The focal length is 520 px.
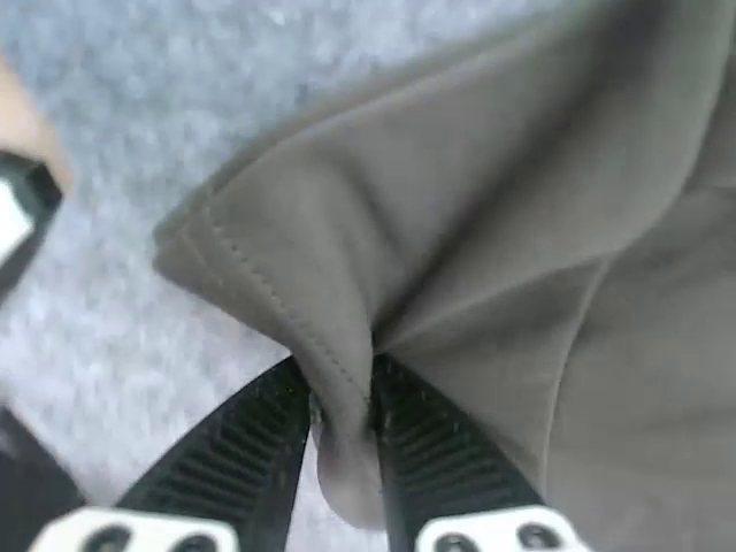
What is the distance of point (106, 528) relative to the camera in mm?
72

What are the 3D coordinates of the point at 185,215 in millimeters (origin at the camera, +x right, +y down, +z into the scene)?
(-36, -11, 97)

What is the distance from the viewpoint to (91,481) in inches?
6.41

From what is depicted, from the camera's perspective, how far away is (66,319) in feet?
0.392

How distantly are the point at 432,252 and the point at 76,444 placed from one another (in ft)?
0.397

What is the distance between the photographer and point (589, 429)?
0.412 ft

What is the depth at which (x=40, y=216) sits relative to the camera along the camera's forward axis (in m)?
0.100

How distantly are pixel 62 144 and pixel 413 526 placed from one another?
89mm

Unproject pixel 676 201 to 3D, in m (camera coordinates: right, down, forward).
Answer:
(0.053, -0.013, 0.092)

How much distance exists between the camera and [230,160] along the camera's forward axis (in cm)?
9.1

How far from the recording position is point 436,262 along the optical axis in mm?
107

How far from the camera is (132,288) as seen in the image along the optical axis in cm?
11.3

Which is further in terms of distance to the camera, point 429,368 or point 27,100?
point 429,368

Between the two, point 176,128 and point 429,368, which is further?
point 429,368

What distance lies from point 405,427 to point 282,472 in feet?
0.081

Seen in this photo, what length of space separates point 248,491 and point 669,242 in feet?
0.288

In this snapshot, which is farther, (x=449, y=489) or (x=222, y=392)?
(x=222, y=392)
